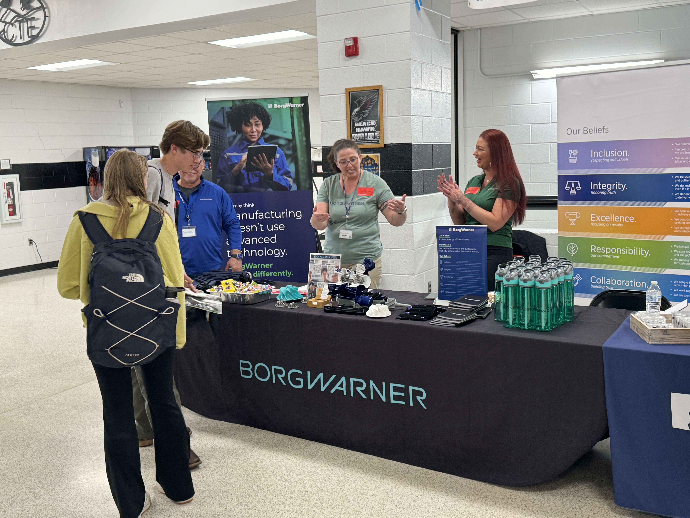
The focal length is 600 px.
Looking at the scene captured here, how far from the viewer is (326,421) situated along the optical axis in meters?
2.78

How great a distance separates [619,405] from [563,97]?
178cm

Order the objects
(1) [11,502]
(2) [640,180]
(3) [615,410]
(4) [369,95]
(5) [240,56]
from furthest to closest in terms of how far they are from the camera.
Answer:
1. (5) [240,56]
2. (4) [369,95]
3. (2) [640,180]
4. (1) [11,502]
5. (3) [615,410]

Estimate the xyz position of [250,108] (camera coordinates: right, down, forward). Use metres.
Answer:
(-0.67, -1.07, 4.24)

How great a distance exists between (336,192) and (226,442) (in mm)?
1446

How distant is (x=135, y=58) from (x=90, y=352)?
19.4ft

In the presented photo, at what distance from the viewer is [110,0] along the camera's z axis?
5406mm

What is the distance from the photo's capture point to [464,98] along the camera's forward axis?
21.3 ft

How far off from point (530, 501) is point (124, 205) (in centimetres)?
187

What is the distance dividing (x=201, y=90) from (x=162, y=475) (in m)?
9.22

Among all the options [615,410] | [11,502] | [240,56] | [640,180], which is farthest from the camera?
[240,56]

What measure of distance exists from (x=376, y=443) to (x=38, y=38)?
540 centimetres

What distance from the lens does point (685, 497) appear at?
2025 mm

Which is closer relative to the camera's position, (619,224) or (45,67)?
(619,224)

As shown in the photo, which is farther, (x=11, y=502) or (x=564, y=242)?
(x=564, y=242)

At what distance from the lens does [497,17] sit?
5.71 m

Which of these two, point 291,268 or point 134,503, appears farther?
point 291,268

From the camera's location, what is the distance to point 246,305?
295 centimetres

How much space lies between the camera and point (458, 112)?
21.2ft

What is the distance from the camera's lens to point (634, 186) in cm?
303

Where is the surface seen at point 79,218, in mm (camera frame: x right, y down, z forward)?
(-922, -141, 2070)

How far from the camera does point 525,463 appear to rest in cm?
231

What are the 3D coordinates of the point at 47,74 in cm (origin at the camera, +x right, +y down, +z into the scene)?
(-400, -248, 801)
